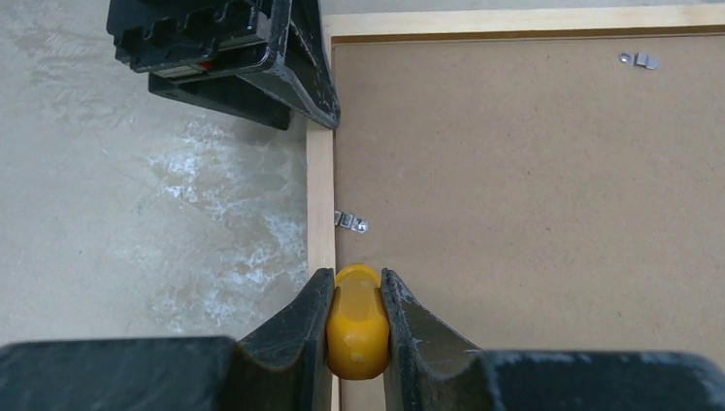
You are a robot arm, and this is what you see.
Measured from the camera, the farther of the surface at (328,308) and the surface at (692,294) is the surface at (692,294).
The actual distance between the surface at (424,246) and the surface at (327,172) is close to 6.8 centimeters.
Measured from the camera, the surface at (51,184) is 25.2 centimeters away.
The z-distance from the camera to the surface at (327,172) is 23.5 centimeters.
